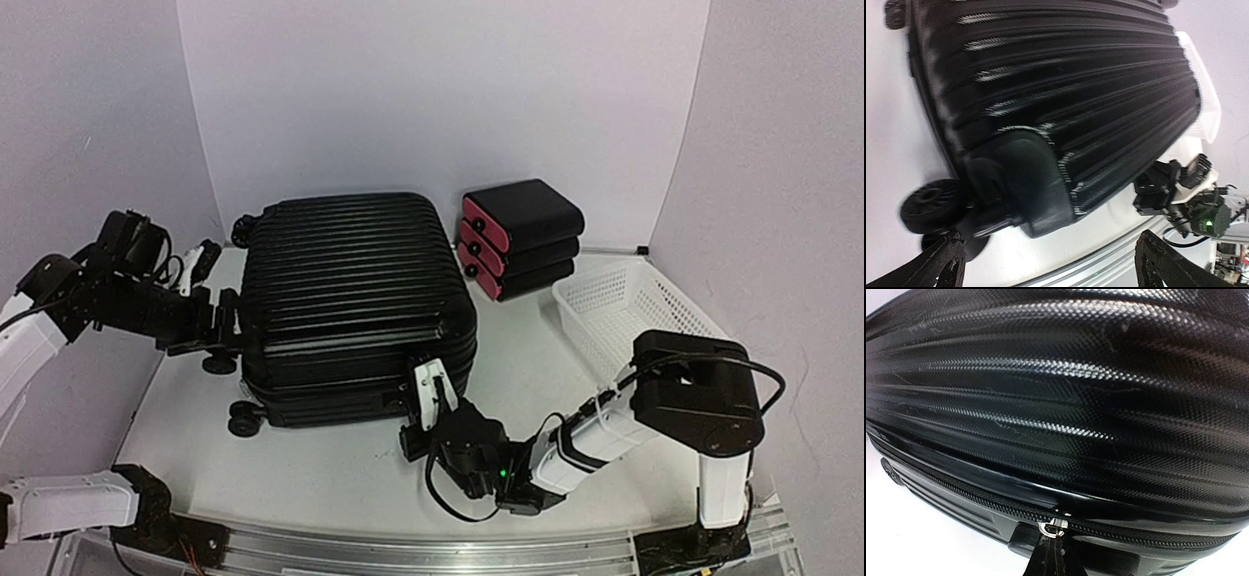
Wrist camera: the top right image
**Question:** Report the horizontal and vertical correction that brings the gripper in line with the shell at (1075,89).
[1] 1.6 cm right; 6.1 cm down
[2] 1.6 cm right; 6.1 cm up
**Answer:** [2] 1.6 cm right; 6.1 cm up

**Question:** how far do the fingers have to go forward to get to the shell at (1075,89)
[1] 1.8 cm
[2] 3.5 cm
[3] 7.1 cm
**Answer:** [3] 7.1 cm

